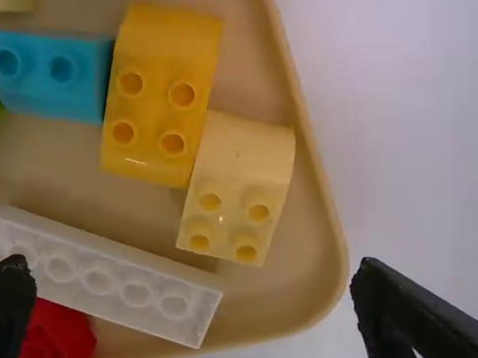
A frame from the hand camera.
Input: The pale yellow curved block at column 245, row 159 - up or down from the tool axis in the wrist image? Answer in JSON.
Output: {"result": "up"}
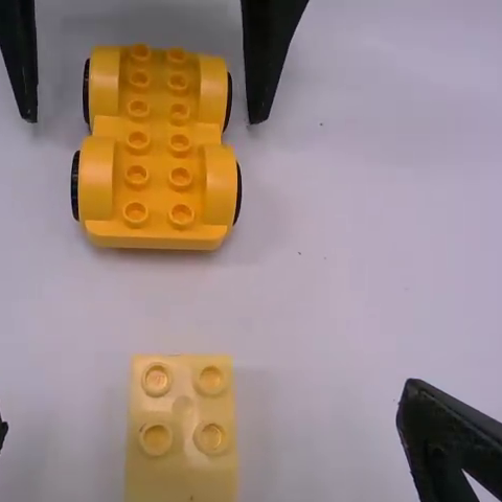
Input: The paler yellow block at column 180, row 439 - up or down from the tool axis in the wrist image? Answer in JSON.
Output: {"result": "down"}
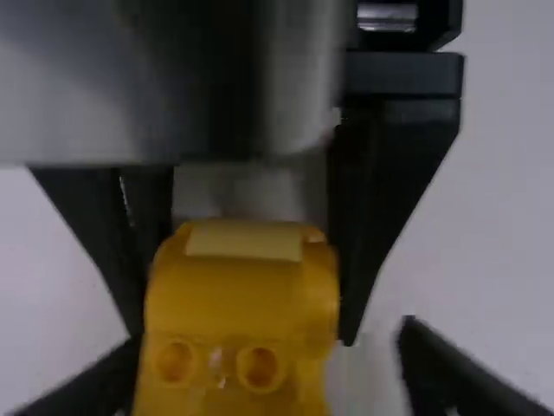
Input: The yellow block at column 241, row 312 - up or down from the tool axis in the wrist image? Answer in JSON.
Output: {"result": "up"}
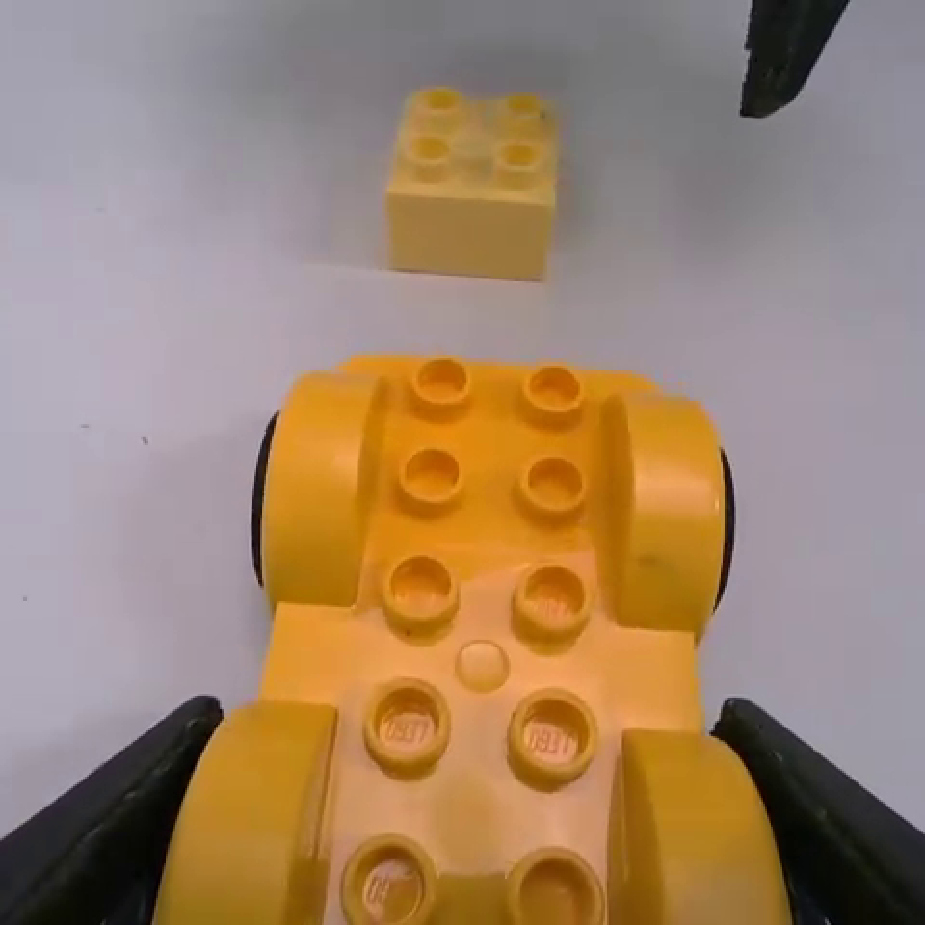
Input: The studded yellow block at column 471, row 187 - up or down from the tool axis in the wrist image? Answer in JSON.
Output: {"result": "up"}
